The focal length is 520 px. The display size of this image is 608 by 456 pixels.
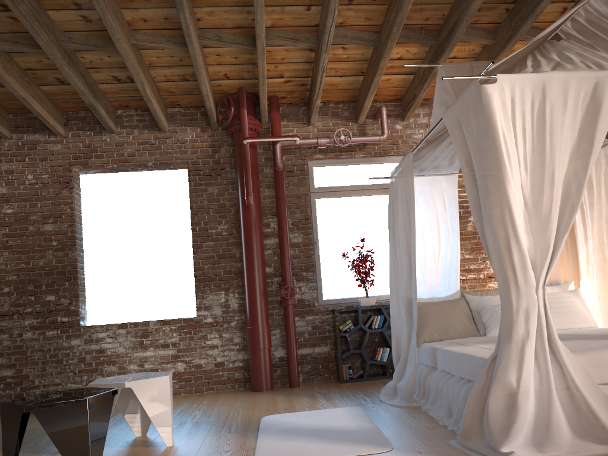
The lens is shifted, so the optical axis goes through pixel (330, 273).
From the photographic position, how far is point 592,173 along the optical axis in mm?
4916

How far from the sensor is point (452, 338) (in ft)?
15.4

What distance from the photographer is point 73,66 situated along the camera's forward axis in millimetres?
4823

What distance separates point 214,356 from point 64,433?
3231 mm

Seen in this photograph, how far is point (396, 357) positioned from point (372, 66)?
2.96 meters

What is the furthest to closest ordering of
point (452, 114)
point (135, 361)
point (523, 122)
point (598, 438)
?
point (135, 361), point (452, 114), point (523, 122), point (598, 438)

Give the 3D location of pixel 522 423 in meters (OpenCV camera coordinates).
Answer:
(1.00, 0.77, 2.71)

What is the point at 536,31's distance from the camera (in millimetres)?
5153

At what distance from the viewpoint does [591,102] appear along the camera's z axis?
299 cm

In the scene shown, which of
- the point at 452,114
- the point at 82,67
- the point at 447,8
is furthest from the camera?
the point at 82,67

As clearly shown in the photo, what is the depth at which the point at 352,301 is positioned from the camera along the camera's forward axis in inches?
251

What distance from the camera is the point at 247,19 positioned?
4629 millimetres

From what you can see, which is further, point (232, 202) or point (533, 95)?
point (232, 202)

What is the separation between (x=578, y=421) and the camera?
2796 millimetres

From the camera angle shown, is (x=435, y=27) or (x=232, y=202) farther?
(x=232, y=202)

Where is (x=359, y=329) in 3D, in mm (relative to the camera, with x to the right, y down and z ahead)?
(356, 671, 6278)

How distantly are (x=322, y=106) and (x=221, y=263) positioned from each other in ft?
7.49

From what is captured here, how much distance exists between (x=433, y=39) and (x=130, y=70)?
113 inches

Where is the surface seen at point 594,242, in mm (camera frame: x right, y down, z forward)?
(2506, -292, 4975)

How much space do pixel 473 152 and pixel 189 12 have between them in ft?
8.43

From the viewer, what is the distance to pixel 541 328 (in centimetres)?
284

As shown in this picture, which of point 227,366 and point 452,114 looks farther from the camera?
point 227,366

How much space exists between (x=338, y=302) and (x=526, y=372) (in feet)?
12.2
